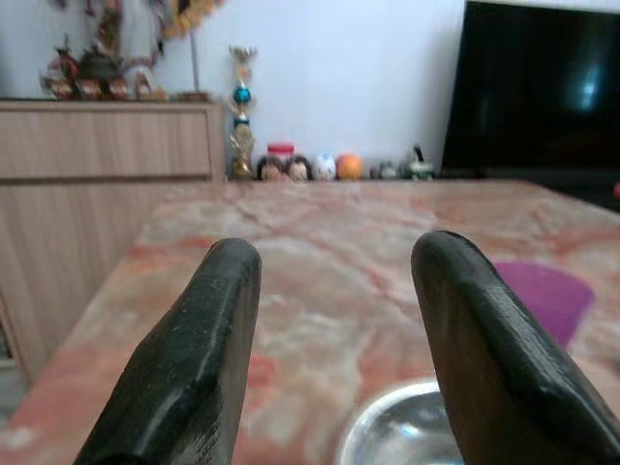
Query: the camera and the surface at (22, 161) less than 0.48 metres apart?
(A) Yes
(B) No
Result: B
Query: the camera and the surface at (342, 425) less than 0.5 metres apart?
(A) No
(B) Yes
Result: B
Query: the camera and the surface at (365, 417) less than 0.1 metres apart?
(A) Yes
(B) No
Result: B
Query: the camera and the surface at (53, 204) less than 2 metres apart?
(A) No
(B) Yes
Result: B
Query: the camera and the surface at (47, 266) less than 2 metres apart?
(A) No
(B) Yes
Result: B
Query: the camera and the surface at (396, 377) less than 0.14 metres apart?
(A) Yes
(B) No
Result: B
